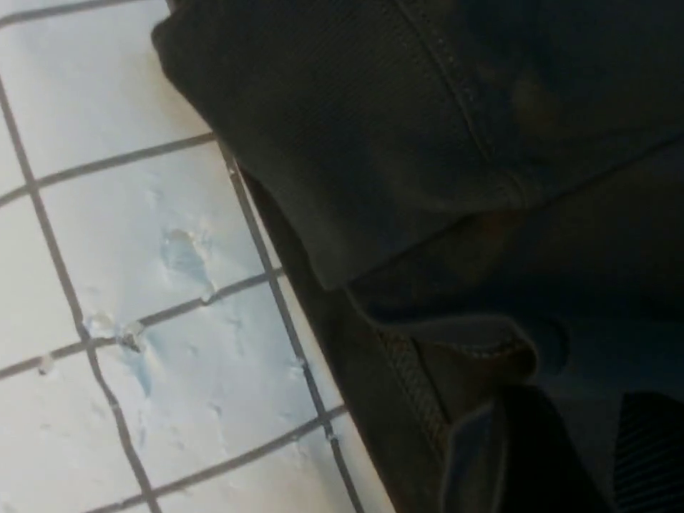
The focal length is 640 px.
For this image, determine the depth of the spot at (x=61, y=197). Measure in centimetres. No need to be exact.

17 centimetres

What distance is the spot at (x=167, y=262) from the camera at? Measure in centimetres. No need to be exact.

17 centimetres

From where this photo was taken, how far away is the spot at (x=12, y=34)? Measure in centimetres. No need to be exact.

17 centimetres

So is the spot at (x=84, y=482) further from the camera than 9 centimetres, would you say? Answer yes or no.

yes

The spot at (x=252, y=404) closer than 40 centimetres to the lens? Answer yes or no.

yes

